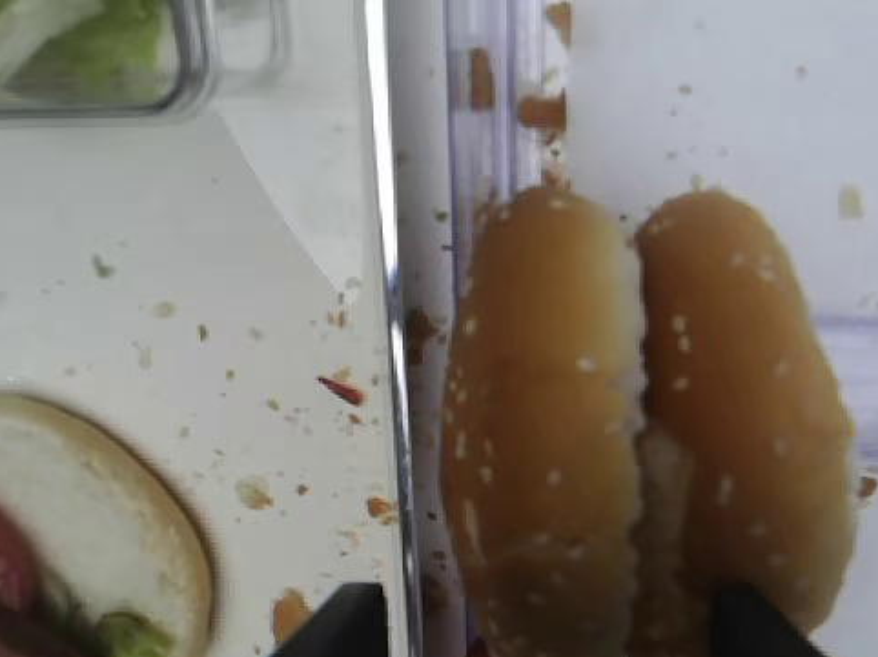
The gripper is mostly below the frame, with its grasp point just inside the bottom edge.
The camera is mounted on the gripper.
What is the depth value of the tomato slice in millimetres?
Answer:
~200mm
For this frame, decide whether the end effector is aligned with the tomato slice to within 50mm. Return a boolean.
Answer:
false
